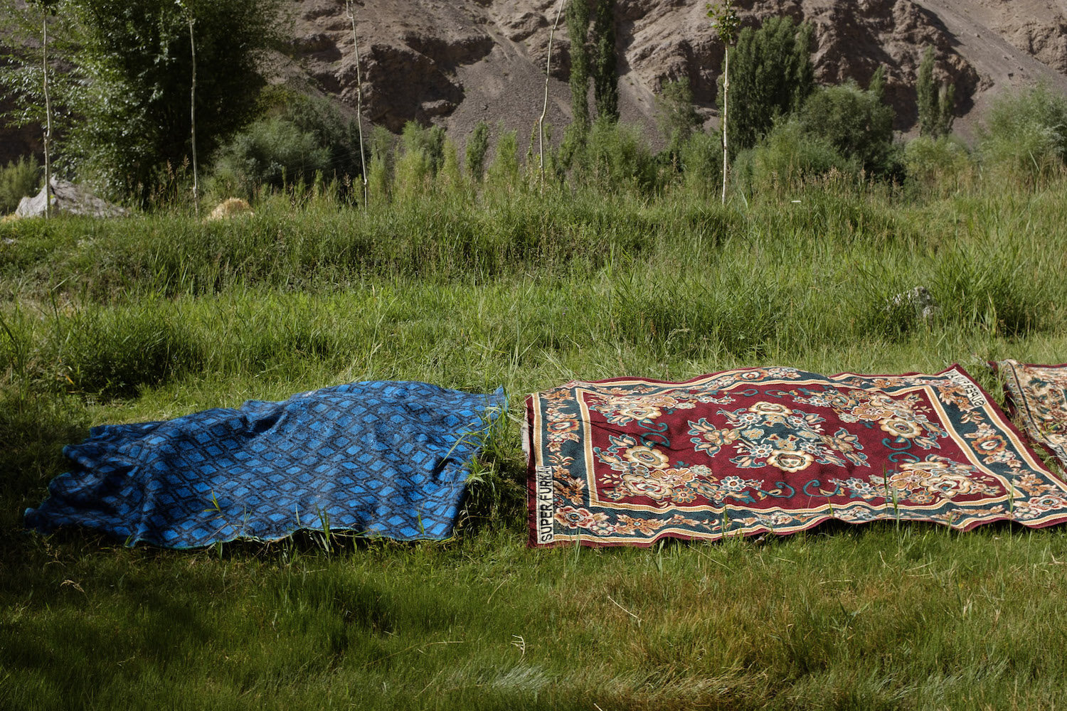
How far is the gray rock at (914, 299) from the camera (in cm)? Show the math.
Opposite edges: (897, 294), (939, 313)
Real size: about 30.1 cm
Size in pixels = sqrt((939 - 897)^2 + (313 - 294)^2) = 46 px
Focal length: about 740 px
Distance from the camera = focal length * real size / size in pixels = 740 * 30.1 / 46 = 484.2 cm
